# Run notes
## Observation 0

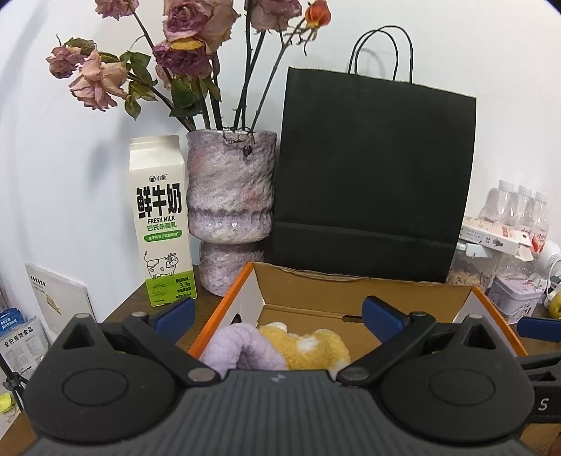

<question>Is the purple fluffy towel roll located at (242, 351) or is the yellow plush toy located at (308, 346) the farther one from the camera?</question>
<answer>The yellow plush toy.</answer>
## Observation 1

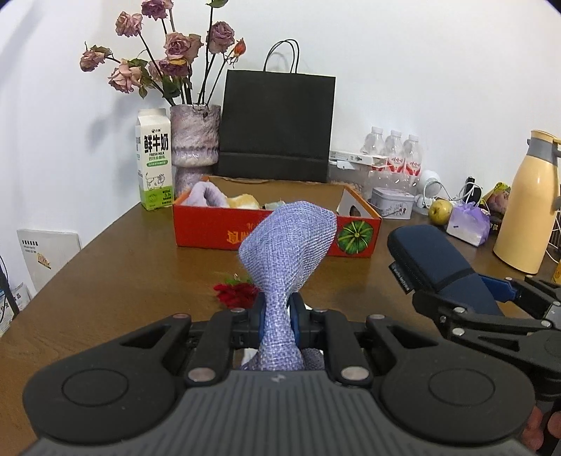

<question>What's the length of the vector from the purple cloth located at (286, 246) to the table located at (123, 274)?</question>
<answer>Approximately 28.4 centimeters.</answer>
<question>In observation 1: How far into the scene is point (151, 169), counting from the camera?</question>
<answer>Approximately 52.3 centimeters.</answer>
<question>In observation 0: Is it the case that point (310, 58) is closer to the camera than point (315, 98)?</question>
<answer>No.</answer>
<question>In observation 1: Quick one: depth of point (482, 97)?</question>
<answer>Approximately 60.8 centimeters.</answer>
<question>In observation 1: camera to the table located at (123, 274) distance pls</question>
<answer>Approximately 31.8 centimeters.</answer>
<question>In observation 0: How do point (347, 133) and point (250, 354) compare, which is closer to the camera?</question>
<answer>Point (250, 354).</answer>
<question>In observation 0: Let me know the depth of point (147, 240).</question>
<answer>Approximately 30.7 centimeters.</answer>
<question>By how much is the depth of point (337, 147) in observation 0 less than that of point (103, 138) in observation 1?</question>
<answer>32.9 centimeters.</answer>
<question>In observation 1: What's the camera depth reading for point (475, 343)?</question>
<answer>Approximately 9.7 centimeters.</answer>
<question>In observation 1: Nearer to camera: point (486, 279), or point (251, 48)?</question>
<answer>Point (486, 279).</answer>
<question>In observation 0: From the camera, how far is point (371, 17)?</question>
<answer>Approximately 30.5 centimeters.</answer>
